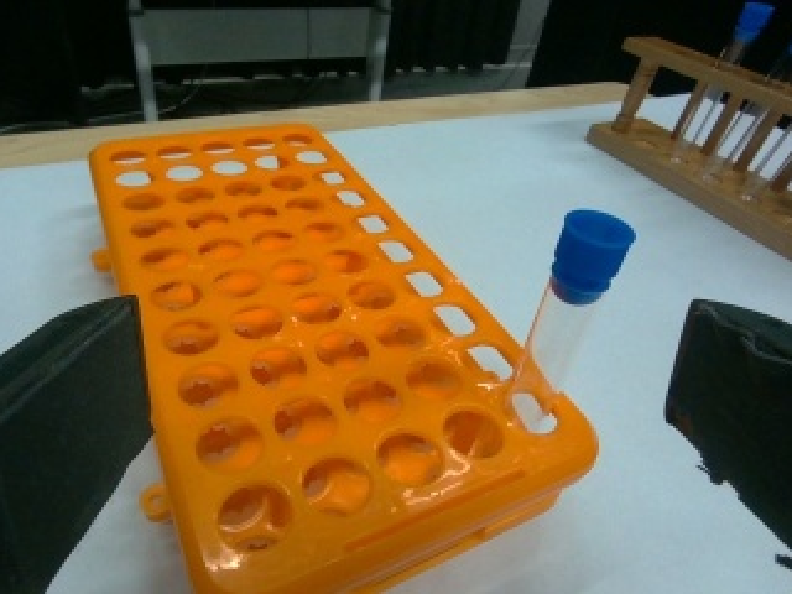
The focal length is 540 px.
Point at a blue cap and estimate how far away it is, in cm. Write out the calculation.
Pixel: (595, 241)
Edge pixels: (565, 297), (607, 213)
Span in pixels = √((607 − 565)² + (297 − 213)²) = 94 px
Actual span ≈ 2.3 cm
Depth = focal length × actual span ÷ span in pixels = 540 × 2.3 ÷ 94 = 13.2 cm
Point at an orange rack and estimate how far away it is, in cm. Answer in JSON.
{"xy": [355, 461], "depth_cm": 14.9}
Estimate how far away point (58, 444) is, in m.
0.065
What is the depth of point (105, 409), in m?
0.075
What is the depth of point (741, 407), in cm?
7.3
